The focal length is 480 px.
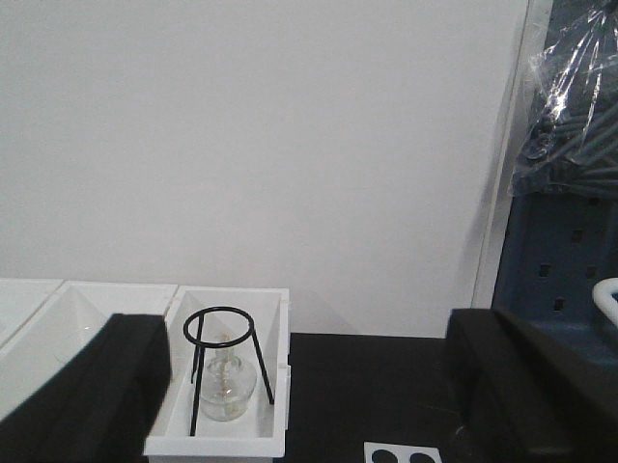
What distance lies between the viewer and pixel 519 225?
68.5cm

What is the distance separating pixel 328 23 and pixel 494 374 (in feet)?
1.95

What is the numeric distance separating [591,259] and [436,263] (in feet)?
0.72

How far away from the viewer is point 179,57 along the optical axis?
625mm

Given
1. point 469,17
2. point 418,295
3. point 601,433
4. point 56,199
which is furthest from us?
point 418,295

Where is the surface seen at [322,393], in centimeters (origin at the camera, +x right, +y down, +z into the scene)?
(1.6, 23.7, 64.5)

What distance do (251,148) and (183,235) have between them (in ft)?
0.56

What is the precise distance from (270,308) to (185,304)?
117 millimetres

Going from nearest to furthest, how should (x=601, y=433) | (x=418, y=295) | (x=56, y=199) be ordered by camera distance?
(x=601, y=433) < (x=56, y=199) < (x=418, y=295)

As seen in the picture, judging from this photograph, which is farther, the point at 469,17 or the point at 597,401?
the point at 469,17

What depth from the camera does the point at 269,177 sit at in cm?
68.3

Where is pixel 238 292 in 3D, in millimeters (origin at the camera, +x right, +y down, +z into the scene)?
(-101, 106, 667)

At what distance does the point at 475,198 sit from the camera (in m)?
0.70

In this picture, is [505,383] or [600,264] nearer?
[505,383]

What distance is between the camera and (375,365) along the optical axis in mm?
706

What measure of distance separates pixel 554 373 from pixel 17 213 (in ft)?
2.53

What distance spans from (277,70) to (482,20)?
0.27 meters

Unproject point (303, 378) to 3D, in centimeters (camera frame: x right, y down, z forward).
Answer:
(-0.9, 22.7, 67.1)

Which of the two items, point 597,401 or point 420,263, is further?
point 420,263

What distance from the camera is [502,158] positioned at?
0.67 metres

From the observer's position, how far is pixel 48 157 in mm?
667

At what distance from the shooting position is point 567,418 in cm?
7.7

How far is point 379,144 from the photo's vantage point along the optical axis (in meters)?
0.67
